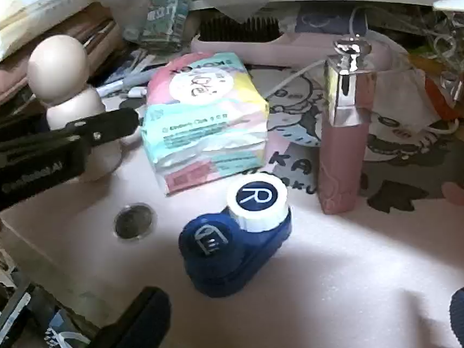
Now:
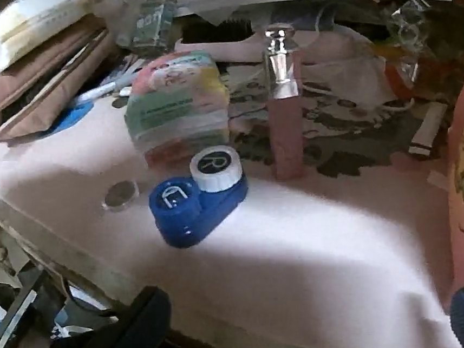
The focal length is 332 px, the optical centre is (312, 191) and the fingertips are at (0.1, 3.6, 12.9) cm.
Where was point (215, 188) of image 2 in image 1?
[259, 228]
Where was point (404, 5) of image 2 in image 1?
[451, 17]
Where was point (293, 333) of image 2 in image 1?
out of view
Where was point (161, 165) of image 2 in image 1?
[183, 188]
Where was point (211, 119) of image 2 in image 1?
[246, 139]
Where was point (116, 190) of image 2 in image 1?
[129, 217]
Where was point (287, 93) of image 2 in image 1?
[354, 120]
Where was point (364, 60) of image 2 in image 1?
[401, 72]
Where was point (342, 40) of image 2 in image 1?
[380, 49]
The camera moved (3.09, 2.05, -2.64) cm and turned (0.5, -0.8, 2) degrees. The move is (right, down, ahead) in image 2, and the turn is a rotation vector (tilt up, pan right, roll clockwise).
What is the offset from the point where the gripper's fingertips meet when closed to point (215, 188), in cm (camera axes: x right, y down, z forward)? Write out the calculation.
Match in image 1: (259, 228)
Lens distortion: small
Corrected for the turn = (259, 228) rotated by (-0.5, 0.8, -2) degrees = (265, 233)
Parallax in x = 265 - 215 = 50 px
Pixels from centre = 265 - 312 = -47 px
Depth = (focal length × move right - pixels from centre × move ahead) / parallax = (332 × 3.09 - (-47) × (-2.64)) / 50 = (1025.88 - 124.08) / 50 = 901.8 / 50 = 18.0 cm
Right of the camera = (x - centre x) × depth / focal length = (215 - 312) × 18.0 / 332 = -5.3 cm
Down from the camera = (y - centre y) × depth / focal length = (188 - 191) × 18.0 / 332 = -0.2 cm
From the fingertips = (right, down, depth) - fingertips = (-5.3, -0.2, 18.0) - (0.1, 3.6, 12.9) = (-5.4, -3.8, 5.1) cm
Is that point where the fingertips would close? no
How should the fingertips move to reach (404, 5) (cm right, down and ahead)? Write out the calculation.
Match in image 1: (451, 17)
Lens distortion: too large to triangulate
Depth by eye ≈ 26.7 cm
Right of the camera ≈ 8.6 cm
Down from the camera ≈ -17.5 cm
From the fingertips = (right, down, depth) - fingertips = (8.6, -17.5, 26.7) - (0.1, 3.6, 12.9) = (8.5, -21.1, 13.8) cm
Is that point where the fingertips would close? no
